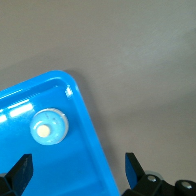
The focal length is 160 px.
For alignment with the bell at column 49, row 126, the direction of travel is left.
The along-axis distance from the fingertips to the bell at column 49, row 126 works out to 9.2 centimetres.
